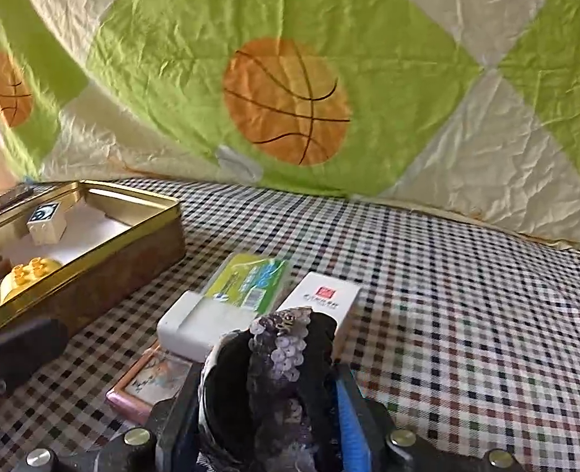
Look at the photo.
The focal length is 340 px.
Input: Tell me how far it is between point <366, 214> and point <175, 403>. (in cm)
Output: 37.1 cm
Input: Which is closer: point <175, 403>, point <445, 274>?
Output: Point <175, 403>
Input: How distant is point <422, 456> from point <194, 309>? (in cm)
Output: 14.9 cm
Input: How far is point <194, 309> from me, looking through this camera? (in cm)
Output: 18.3 cm
